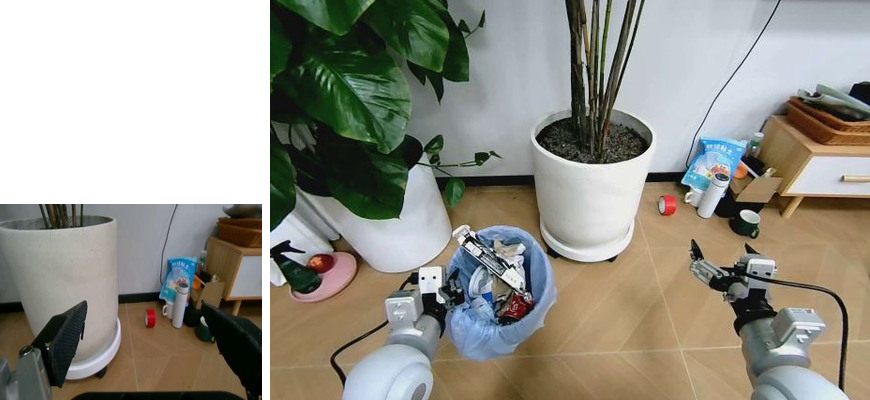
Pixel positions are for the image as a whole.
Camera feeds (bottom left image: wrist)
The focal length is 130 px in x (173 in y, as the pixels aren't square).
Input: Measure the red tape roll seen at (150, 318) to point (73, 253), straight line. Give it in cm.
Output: 55.6
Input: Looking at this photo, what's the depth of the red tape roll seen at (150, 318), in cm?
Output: 81.7
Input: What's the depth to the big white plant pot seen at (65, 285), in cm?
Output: 39.3
